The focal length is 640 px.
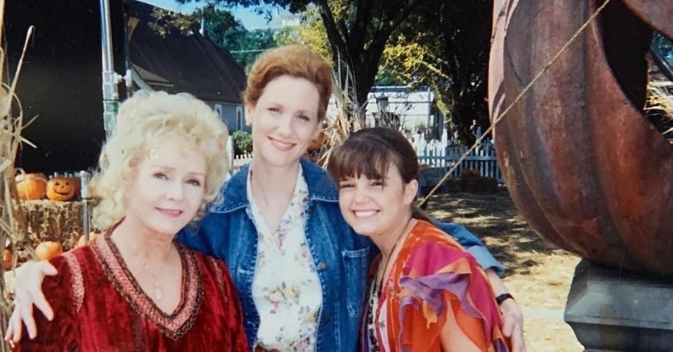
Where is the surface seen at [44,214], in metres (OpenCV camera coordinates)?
(-3.38, 0.44, 7.40)

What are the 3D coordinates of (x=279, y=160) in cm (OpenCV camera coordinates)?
(-17, -5, 191)

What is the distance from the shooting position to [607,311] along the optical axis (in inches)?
56.5

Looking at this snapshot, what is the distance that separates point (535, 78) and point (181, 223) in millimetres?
916

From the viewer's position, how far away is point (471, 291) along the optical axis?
155 centimetres

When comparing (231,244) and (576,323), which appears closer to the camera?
(576,323)

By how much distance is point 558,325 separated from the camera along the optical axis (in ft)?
15.3

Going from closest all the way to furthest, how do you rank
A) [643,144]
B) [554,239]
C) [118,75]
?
[643,144], [554,239], [118,75]

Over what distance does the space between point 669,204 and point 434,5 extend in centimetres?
1667

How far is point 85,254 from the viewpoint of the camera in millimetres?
1574

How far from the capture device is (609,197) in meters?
1.30

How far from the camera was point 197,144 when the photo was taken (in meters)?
1.66

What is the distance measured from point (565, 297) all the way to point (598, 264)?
4.21 meters

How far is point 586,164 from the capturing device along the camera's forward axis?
4.32 ft

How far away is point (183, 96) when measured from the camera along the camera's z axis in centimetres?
176

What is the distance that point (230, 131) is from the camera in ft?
100

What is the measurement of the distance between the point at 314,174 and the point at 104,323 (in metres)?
0.83

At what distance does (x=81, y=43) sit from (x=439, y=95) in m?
16.0

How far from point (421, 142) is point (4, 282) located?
18392mm

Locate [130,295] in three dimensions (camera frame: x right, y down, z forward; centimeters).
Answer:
(-50, 29, 155)

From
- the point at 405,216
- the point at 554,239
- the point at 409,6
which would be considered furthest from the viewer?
the point at 409,6

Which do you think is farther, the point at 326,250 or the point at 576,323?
the point at 326,250

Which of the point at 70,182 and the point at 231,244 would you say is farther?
the point at 70,182
